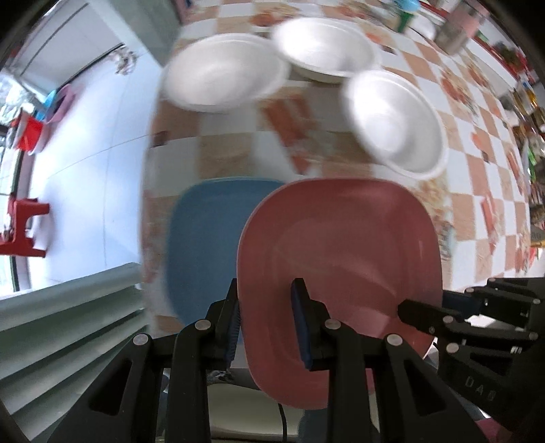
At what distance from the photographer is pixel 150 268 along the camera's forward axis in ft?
0.634

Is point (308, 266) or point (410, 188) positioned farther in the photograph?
point (410, 188)

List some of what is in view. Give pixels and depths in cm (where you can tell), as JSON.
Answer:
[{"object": "blue square plate", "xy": [204, 238], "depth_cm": 18.6}, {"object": "white tiled floor", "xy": [85, 153]}, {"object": "red stool", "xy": [20, 224]}, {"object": "checkered tablecloth", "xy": [477, 190]}]

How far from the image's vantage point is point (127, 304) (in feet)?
2.066

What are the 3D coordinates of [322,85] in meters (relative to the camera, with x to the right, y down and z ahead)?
(0.062, -0.166, 0.189)

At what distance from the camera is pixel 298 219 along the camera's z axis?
0.385 feet

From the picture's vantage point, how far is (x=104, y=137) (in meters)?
0.807

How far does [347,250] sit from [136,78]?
4.696 feet

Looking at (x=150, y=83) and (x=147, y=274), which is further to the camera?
(x=150, y=83)

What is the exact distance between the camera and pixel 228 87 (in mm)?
195

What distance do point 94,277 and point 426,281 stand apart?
76.2 centimetres

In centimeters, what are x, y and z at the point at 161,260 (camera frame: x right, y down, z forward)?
(-10.8, 2.8, 19.2)

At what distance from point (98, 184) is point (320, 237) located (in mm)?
1156

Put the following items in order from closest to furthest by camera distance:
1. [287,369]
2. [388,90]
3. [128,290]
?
[287,369] → [388,90] → [128,290]

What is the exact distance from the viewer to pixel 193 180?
0.634 ft

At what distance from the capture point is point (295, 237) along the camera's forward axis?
11.8cm

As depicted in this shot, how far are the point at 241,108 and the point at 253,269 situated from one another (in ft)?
0.573

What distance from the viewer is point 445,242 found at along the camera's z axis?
0.171 meters
